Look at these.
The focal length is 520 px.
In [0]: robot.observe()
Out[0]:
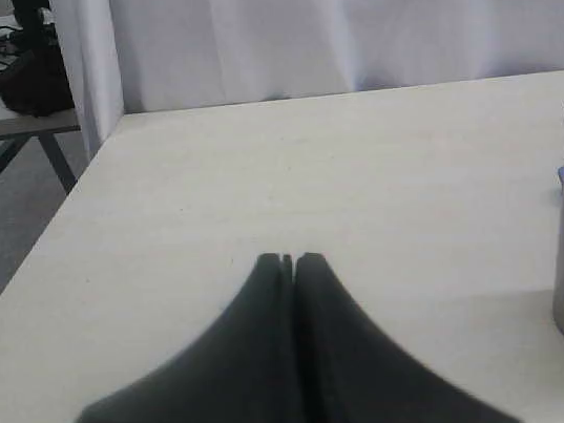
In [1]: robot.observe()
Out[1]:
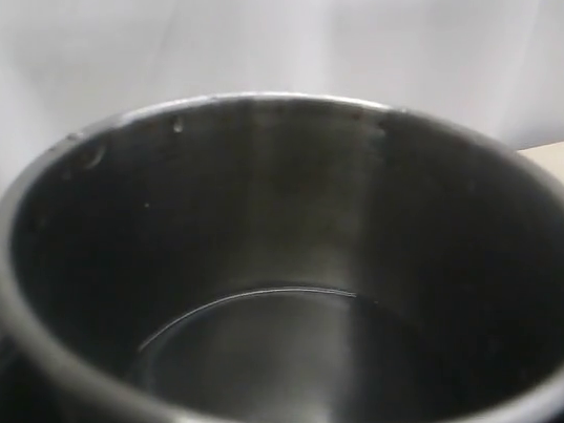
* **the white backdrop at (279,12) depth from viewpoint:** 11.5 inches
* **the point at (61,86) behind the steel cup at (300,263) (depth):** 4.6 inches
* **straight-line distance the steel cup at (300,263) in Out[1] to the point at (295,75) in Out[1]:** 8.0 inches
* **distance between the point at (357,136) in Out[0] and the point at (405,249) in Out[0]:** 7.5 inches
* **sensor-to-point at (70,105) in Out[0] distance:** 32.7 inches
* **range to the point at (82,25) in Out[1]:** 9.8 inches
